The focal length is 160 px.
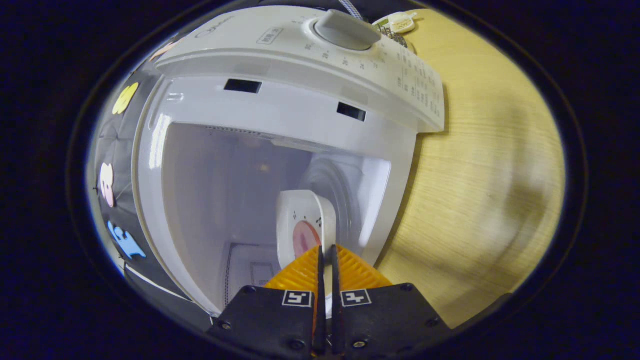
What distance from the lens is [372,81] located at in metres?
0.072

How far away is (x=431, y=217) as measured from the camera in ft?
0.396

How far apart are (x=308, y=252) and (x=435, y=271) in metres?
0.123

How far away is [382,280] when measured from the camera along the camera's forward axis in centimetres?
7.8

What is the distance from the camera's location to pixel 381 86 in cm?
7.5

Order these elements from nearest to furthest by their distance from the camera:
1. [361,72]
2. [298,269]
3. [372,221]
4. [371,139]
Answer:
[361,72], [298,269], [371,139], [372,221]

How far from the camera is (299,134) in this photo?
3.99 inches

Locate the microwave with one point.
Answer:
(280, 105)

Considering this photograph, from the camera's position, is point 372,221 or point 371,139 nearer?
point 371,139

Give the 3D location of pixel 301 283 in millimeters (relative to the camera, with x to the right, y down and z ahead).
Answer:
(-11, 69, 80)

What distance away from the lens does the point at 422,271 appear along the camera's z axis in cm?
11.0

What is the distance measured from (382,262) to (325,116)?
187 mm

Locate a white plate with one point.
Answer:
[305, 227]

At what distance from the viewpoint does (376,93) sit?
0.083 metres

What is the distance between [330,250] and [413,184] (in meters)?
0.112

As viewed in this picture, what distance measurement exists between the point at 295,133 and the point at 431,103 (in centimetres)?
11.2

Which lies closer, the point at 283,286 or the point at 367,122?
the point at 283,286

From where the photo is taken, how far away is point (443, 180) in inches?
4.51

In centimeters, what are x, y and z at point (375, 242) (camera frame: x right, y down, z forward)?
(5.7, 6.8, 14.7)
